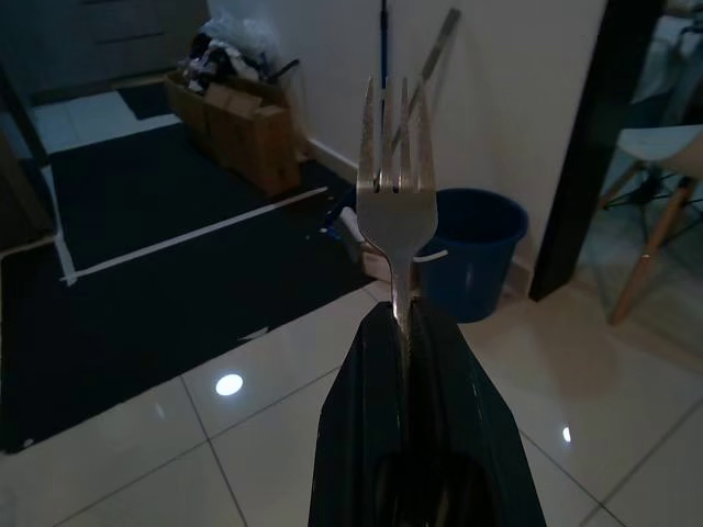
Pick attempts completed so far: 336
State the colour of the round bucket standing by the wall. Dark blue
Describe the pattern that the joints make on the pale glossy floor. A grid of square tiles
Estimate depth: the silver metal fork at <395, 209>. 12.7 centimetres
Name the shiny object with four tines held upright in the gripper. It is a metal fork.
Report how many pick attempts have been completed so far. 336 pick attempts
